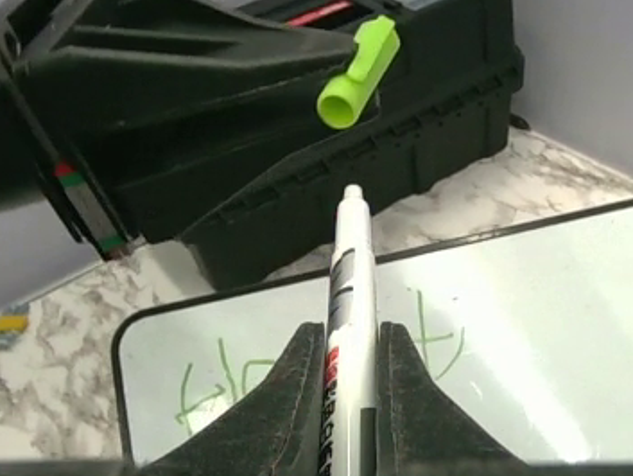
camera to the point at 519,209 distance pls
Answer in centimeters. 74.4 cm
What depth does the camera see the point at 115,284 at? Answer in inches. 30.0 in
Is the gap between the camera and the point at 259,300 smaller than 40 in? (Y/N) Y
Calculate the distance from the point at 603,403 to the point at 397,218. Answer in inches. 15.0 in
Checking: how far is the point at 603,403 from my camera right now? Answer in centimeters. 41.8 cm
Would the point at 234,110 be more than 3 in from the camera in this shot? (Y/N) Y
